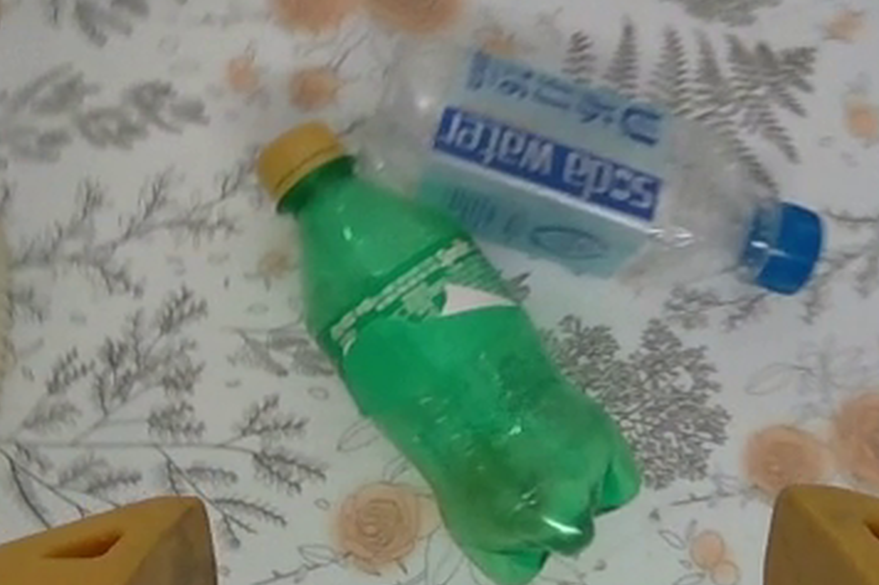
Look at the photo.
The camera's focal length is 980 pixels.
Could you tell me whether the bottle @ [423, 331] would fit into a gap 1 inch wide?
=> no
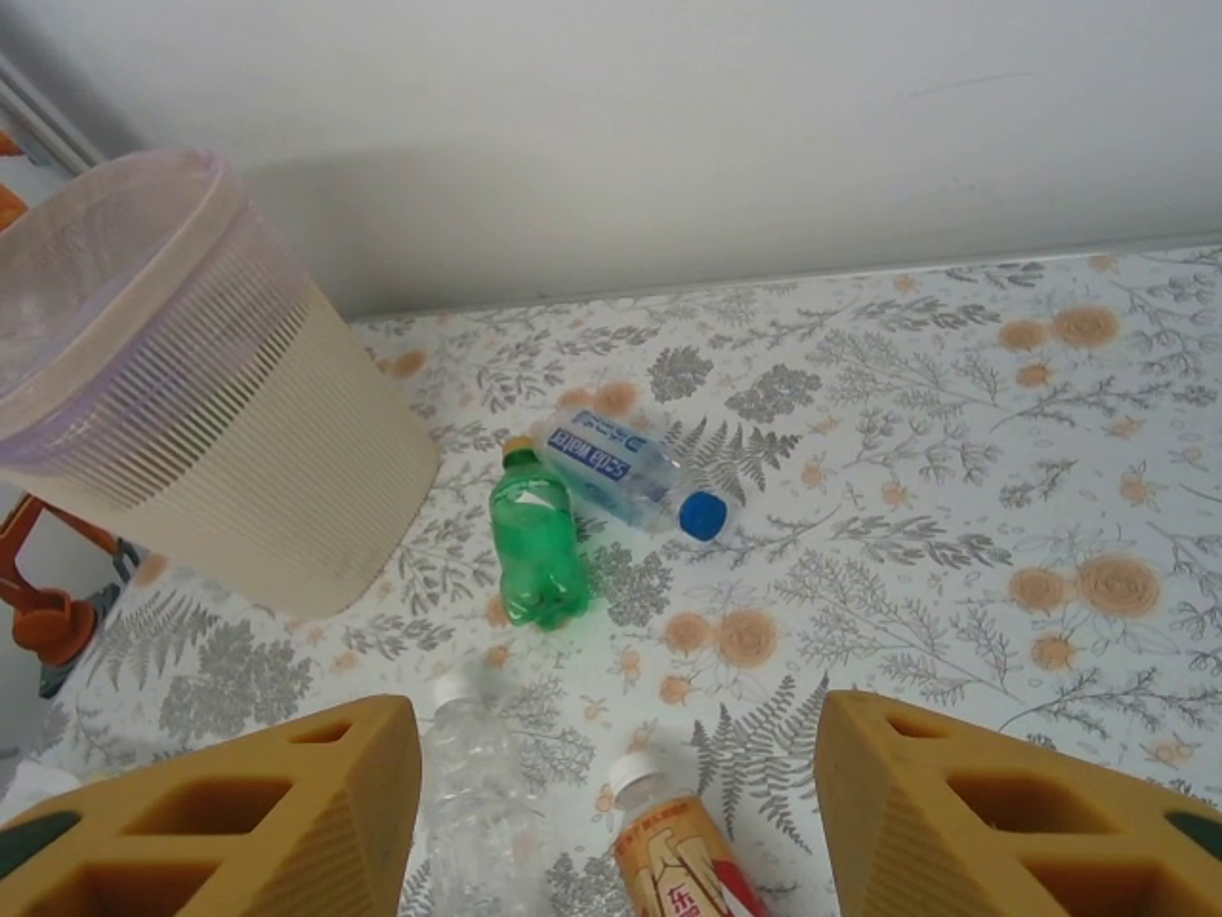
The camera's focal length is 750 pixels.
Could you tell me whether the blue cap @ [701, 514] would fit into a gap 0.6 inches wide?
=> no
